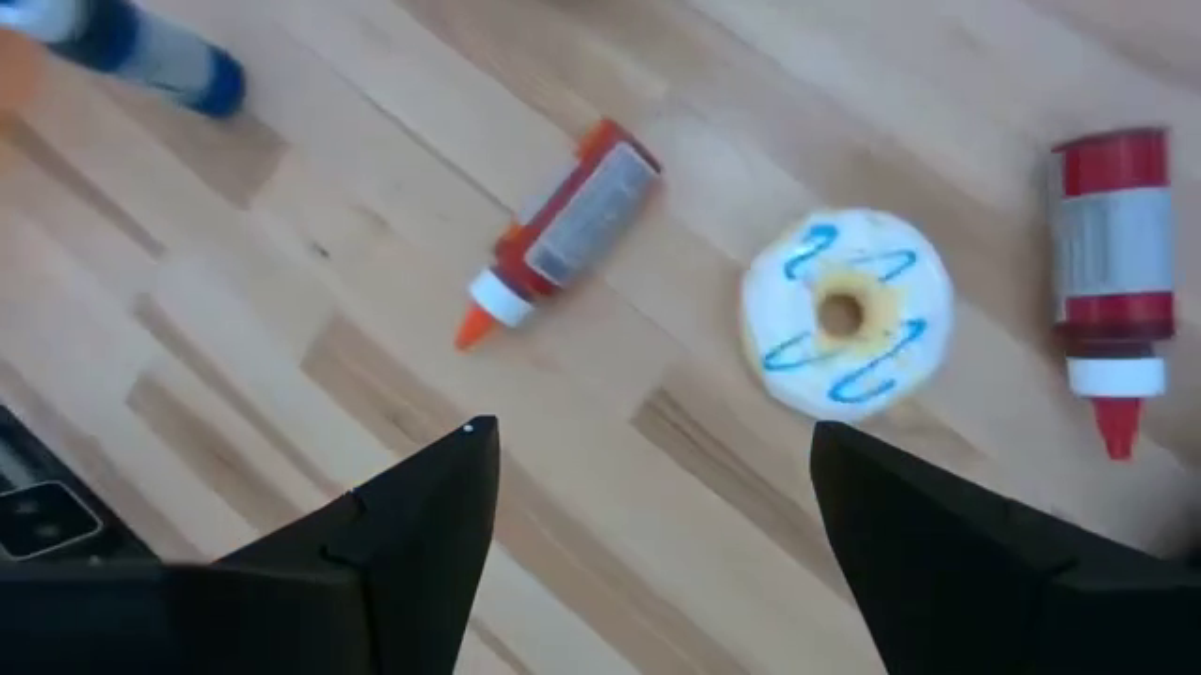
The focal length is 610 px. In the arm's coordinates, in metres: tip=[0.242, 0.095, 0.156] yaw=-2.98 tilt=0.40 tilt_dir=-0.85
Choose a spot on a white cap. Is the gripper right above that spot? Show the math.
White cap: at (494, 297)
Going straight down, the gripper lands at: (708, 374)
Offset right in the picture: about -0.089 m
Offset up in the picture: about 0.034 m
Picture right, in the arm's axes = (cos(yaw), sin(yaw)) = (cos(-2.98), sin(-2.98)) = (-0.987, -0.161)
Picture up, in the arm's axes = (-sin(yaw), cos(yaw)) = (0.161, -0.987)
Move = offset right * picture right + offset up * picture up = -0.089 * (-0.987, -0.161) + 0.034 * (0.161, -0.987) = (0.093, -0.019) m
Goal = tip + move = (0.242, 0.095) + (0.093, -0.019) = (0.335, 0.076) m
Length of the move = sqrt(0.093^2 + (-0.019)^2) = 0.095 m
Lined up (within 0.02 m)? 0.095 >= 0.02, so no
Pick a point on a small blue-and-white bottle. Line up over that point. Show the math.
Small blue-and-white bottle: at (102, 34)
Going straight down, the gripper lands at: (708, 374)
Offset right in the picture: about -0.242 m
Offset up in the picture: about 0.141 m
Picture right, in the arm's axes = (cos(yaw), sin(yaw)) = (cos(-2.98), sin(-2.98)) = (-0.987, -0.161)
Picture up, in the arm's axes = (-sin(yaw), cos(yaw)) = (0.161, -0.987)
Move = offset right * picture right + offset up * picture up = -0.242 * (-0.987, -0.161) + 0.141 * (0.161, -0.987) = (0.262, -0.100) m
Goal = tip + move = (0.242, 0.095) + (0.262, -0.100) = (0.504, -0.005) m
Length of the move = sqrt(0.262^2 + (-0.100)^2) = 0.280 m
Lined up to begin with (within 0.02 m)? 0.280 >= 0.02, so no
